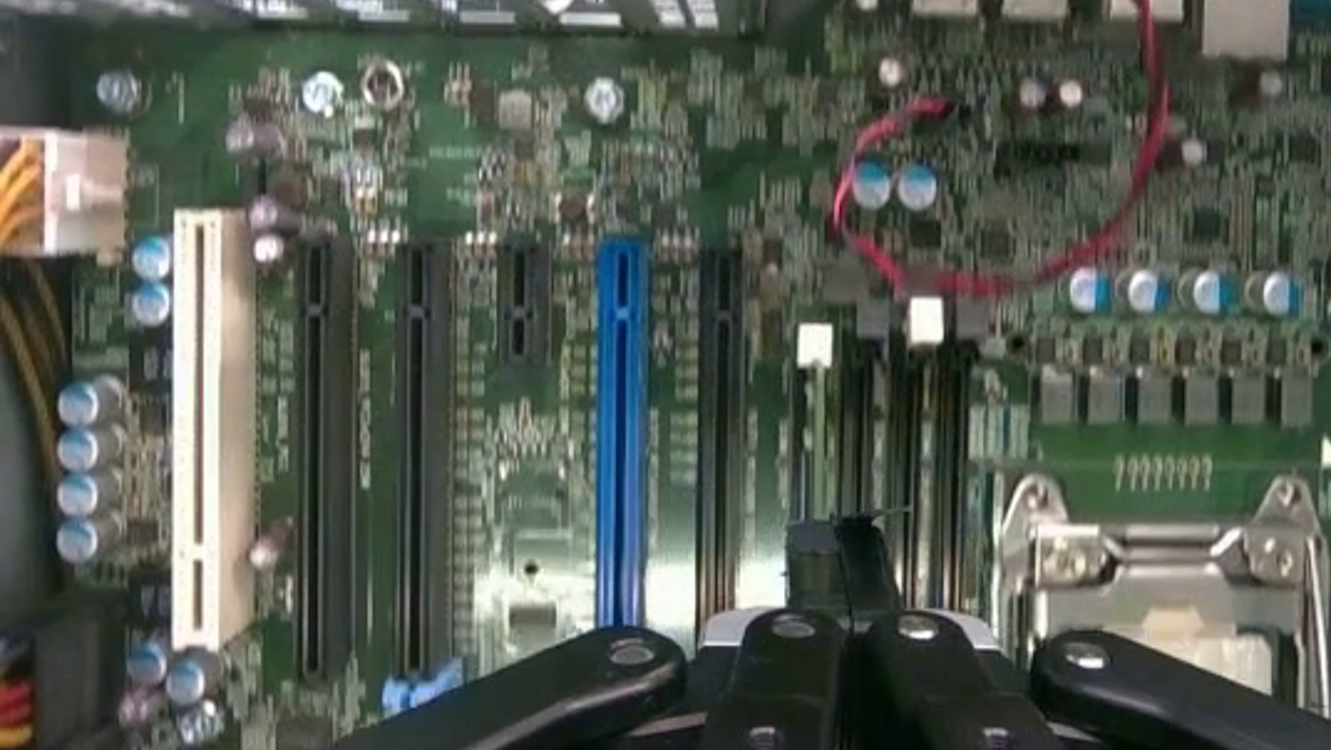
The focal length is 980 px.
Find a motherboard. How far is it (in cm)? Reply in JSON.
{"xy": [572, 343], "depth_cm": 20.6}
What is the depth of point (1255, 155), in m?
0.211
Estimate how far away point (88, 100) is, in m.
0.201
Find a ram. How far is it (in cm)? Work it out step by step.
Position in the image: (212, 262)
Endpoints: (214, 209), (214, 649)
Apparent size = 649 - 209 = 440 px
True size ≈ 8.6 cm
Depth = focal length · true size / apparent size = 980 · 8.6 / 440 = 19.2 cm
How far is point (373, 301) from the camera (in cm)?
20.3
